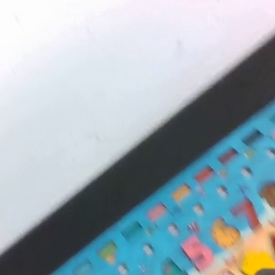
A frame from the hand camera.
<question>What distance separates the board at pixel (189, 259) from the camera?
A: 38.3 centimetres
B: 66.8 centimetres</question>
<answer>B</answer>
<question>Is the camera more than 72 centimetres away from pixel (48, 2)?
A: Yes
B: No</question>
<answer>B</answer>
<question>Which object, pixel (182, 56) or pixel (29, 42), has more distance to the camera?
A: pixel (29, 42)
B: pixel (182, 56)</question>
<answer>B</answer>
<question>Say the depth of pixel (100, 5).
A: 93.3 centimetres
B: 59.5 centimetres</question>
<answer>B</answer>
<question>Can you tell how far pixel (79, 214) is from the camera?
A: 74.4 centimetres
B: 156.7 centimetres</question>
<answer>A</answer>
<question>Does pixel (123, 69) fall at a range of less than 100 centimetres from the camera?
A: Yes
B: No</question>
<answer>A</answer>
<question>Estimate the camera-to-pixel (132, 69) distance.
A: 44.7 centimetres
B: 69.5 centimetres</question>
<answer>B</answer>
